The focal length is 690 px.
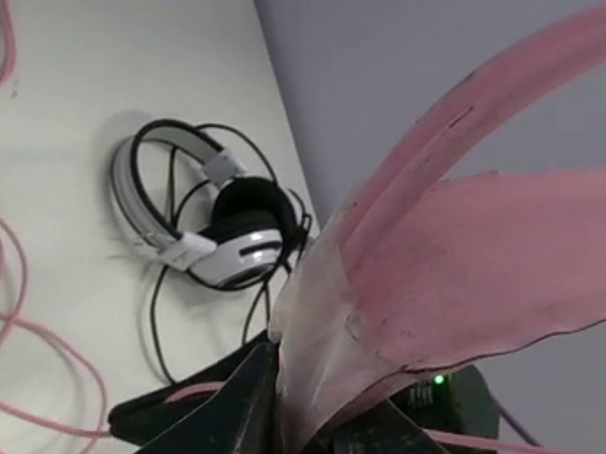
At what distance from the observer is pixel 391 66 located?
91.7 centimetres

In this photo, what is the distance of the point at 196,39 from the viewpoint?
834mm

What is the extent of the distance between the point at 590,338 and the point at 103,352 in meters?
0.554

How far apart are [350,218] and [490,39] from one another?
2.644ft

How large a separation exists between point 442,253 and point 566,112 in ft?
2.577

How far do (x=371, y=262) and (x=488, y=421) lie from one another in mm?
370

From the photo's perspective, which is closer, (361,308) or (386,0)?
(361,308)

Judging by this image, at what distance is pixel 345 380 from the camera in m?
0.098

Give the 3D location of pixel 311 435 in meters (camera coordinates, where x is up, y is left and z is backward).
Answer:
(-0.030, -0.001, -0.096)

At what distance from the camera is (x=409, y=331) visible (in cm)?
9.8

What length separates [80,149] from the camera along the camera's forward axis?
2.046ft

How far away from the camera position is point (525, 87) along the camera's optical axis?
0.109 m

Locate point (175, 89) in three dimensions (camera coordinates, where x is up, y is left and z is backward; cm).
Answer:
(14.8, 13.7, -77.1)

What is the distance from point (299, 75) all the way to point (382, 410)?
910 mm

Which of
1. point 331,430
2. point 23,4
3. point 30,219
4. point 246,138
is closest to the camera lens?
point 331,430

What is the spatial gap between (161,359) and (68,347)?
0.101 meters

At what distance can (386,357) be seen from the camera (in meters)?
0.096

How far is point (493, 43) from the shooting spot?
2.797 ft

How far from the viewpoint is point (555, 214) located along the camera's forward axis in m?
0.106

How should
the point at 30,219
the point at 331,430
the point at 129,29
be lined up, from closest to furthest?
1. the point at 331,430
2. the point at 30,219
3. the point at 129,29

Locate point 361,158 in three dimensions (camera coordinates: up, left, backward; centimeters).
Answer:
(9.2, -8.1, -94.9)

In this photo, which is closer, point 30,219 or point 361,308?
point 361,308

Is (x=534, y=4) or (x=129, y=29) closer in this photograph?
(x=129, y=29)
